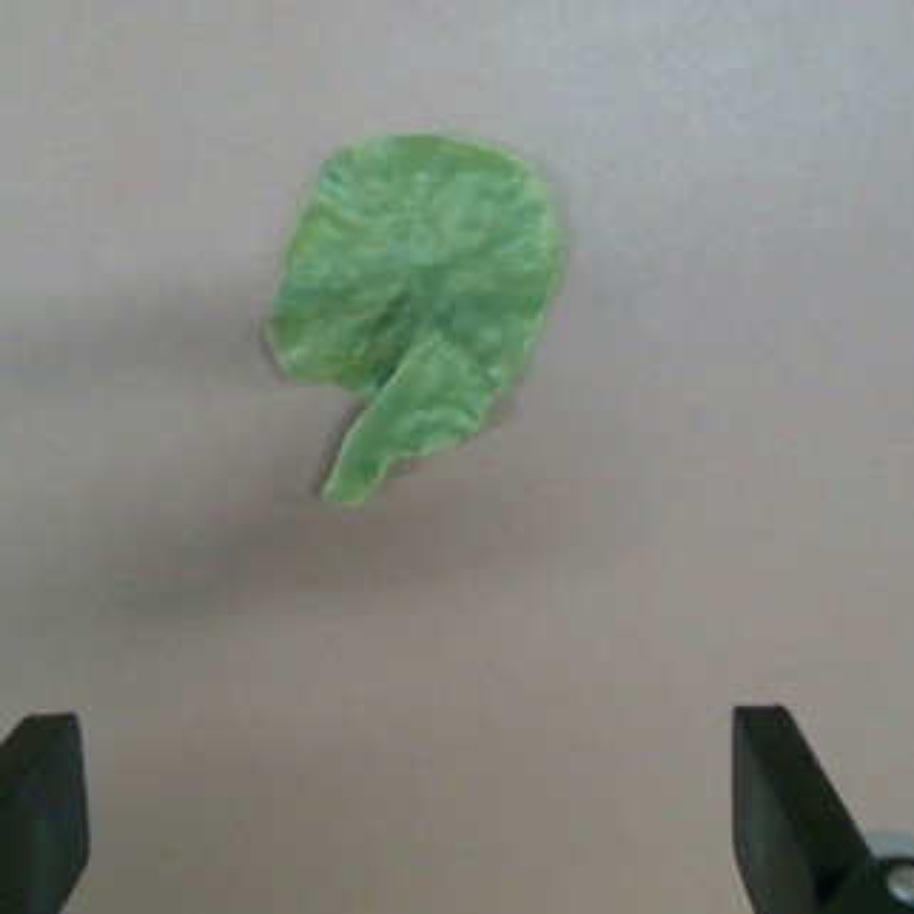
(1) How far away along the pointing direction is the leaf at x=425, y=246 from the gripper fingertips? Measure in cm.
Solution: 26.4 centimetres
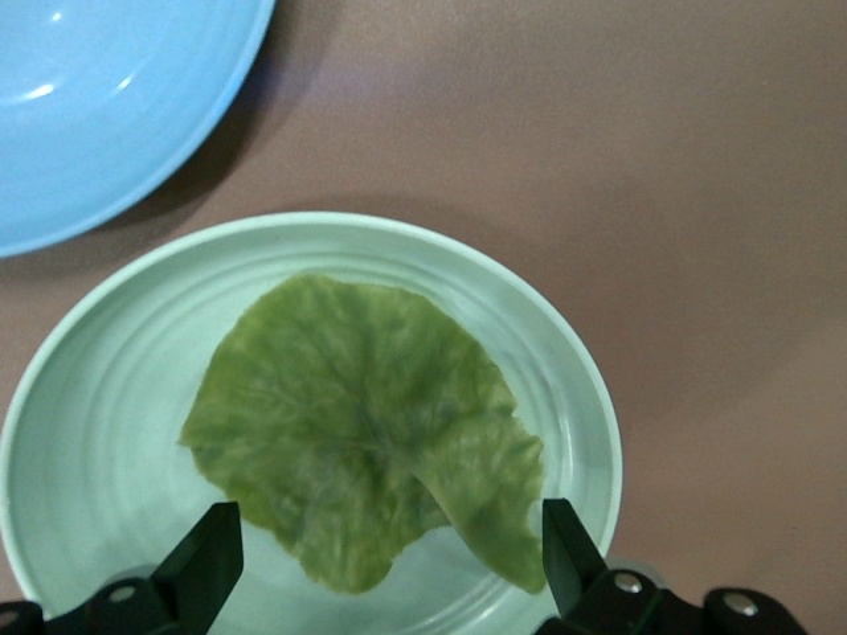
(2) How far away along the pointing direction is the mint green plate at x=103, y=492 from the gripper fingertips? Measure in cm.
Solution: 1.2 centimetres
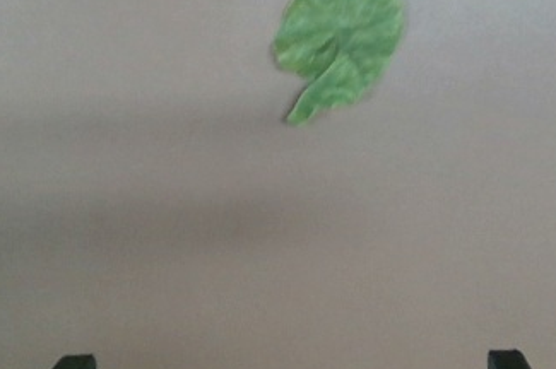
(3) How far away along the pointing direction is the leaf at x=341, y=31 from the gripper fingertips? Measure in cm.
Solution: 43.4 centimetres
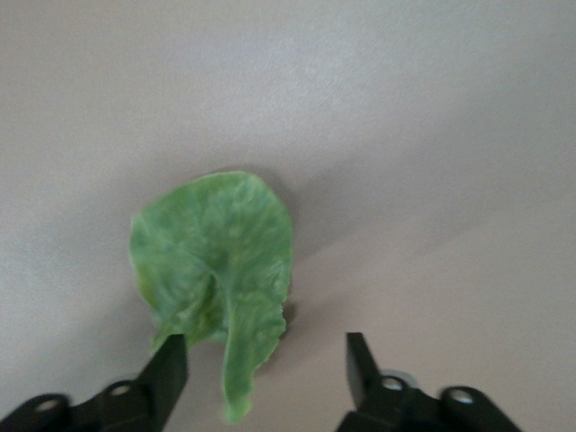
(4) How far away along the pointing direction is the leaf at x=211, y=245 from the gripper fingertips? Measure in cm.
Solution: 3.6 centimetres
